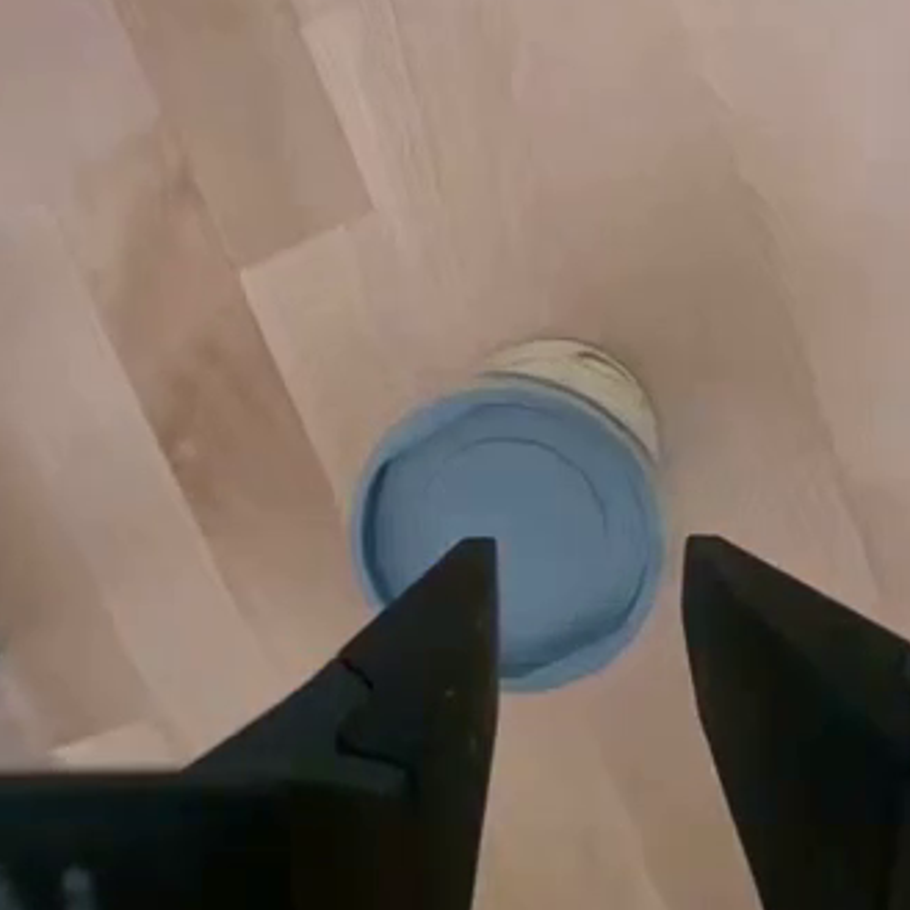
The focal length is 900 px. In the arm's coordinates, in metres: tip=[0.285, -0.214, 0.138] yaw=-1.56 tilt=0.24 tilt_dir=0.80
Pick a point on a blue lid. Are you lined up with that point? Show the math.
Blue lid: pixel (507, 466)
Spot straight below the gripper: (627, 467)
Gap right in the picture ≈ -0.025 m
Gap up in the picture ≈ -0.002 m
Picture right, in the arm's axes = (cos(yaw), sin(yaw)) = (cos(-1.56), sin(-1.56)) = (0.011, -1.000)
Picture up, in the arm's axes = (-sin(yaw), cos(yaw)) = (1.000, 0.011)
Move = gap right × picture right + gap up × picture up = -0.025 × (0.011, -1.000) + (-0.002) × (1.000, 0.011) = (-0.002, 0.025) m
Goal = tip + move = (0.285, -0.214) + (-0.002, 0.025) = (0.283, -0.189) m
Length of the move = √((-0.002)² + 0.025²) = 0.025 m
Lined up (within 0.02 m)? 0.025 ≥ 0.02, so no
